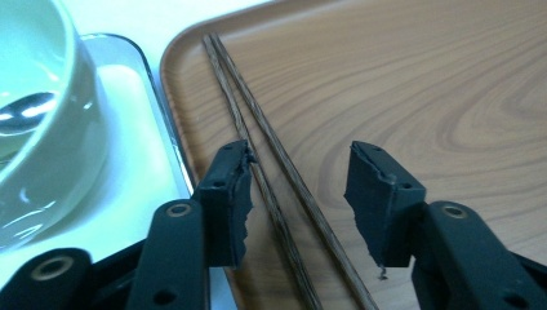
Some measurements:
Query: Can you measure the surface at x=533, y=48 to the metal spoon at x=25, y=113? (in cm) No need to be exact. Answer in JSON.
Result: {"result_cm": 29}
Query: Could you estimate how far the metal spoon at x=25, y=113 is from the camera? (in cm) No need to be exact. Answer in JSON.
Result: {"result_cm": 14}
Query: From the camera's point of view, is the surface at x=306, y=67 more than 36 cm away? Answer in JSON.
Result: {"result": false}
Query: What is the distance between the camera and the surface at x=9, y=196? (in cm) No need to be exact. Answer in JSON.
Result: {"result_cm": 8}
Query: How far is the surface at x=533, y=48 from me, looking through this camera? (in cm) No need to be exact. Answer in JSON.
Result: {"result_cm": 18}
Query: The surface at x=274, y=274 — depth? (in cm) No need to be exact. Answer in JSON.
Result: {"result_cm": 12}
